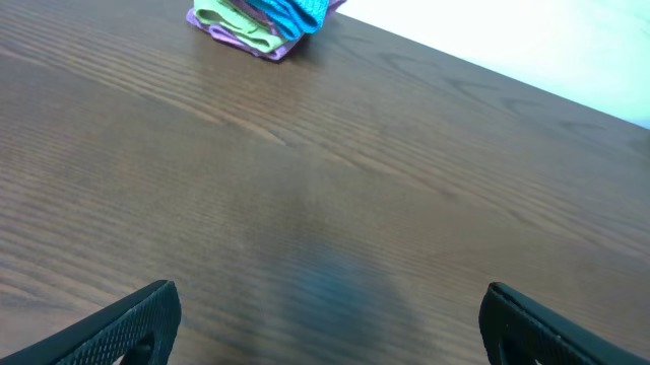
Q1. Tell the distance of the fingers tips to the cloth seen at [219, 16]. (Unit: mm) Return JSON.
A1. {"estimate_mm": 365}

